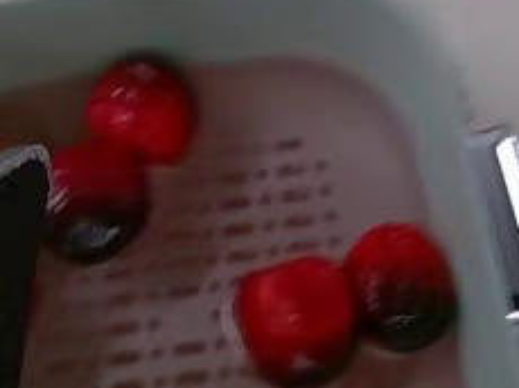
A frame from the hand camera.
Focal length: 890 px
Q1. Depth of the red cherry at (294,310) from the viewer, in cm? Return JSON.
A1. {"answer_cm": 20.9}

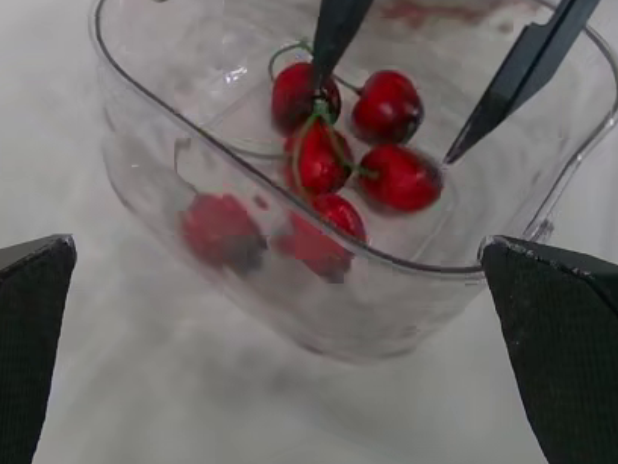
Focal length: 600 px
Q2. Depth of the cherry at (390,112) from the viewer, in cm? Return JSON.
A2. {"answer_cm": 25.3}

